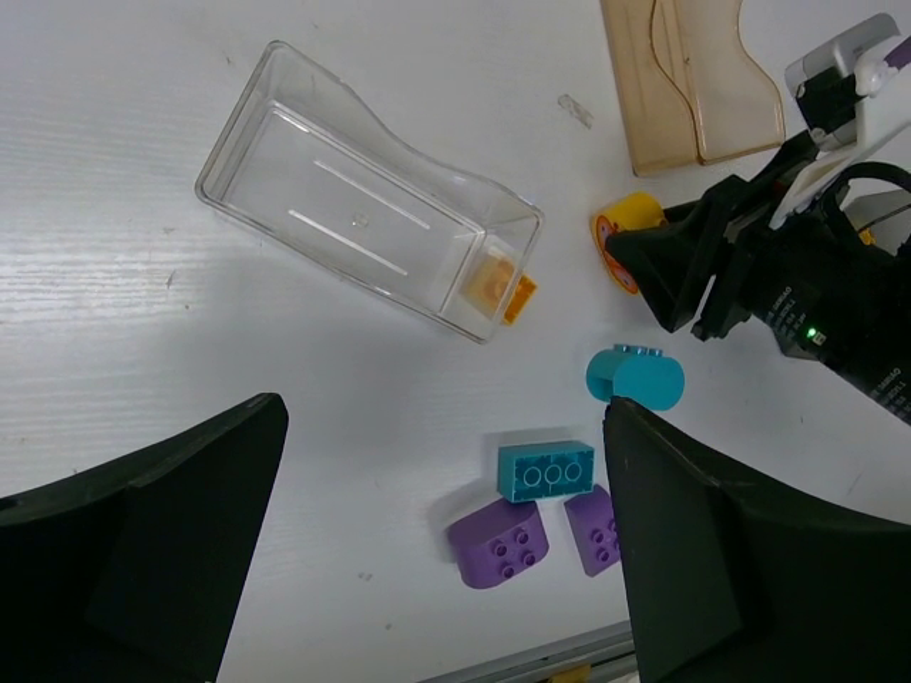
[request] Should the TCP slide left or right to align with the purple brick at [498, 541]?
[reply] For alignment with the purple brick at [498, 541], the direction of travel is right.
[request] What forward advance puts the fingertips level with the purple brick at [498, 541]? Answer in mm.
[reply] The forward distance from the fingertips along the gripper's axis to the purple brick at [498, 541] is 44 mm.
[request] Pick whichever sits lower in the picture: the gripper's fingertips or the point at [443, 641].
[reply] In the picture, the point at [443, 641] appears lower than the gripper's fingertips.
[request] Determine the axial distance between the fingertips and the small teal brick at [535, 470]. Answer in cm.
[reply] Depth-wise, along the approach, the small teal brick at [535, 470] lies in front of the fingers by 9 cm.
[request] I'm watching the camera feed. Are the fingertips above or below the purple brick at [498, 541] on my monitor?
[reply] In the camera image, the fingertips are above the purple brick at [498, 541].
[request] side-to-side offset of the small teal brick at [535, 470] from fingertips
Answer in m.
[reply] To line the gripper up with the small teal brick at [535, 470], it needs to move 0.06 m to the right.
